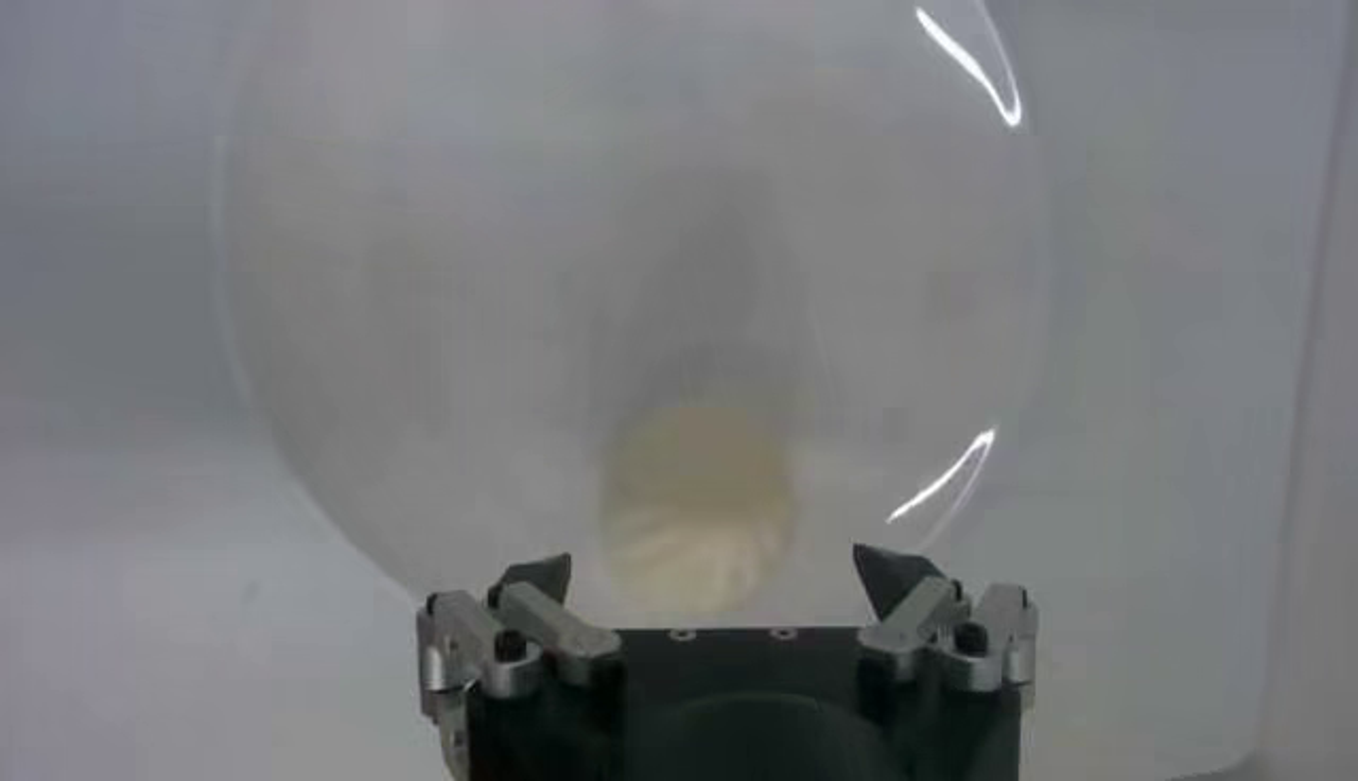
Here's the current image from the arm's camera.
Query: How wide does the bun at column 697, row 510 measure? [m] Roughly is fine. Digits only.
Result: 0.08
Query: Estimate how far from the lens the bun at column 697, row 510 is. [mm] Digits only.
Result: 288
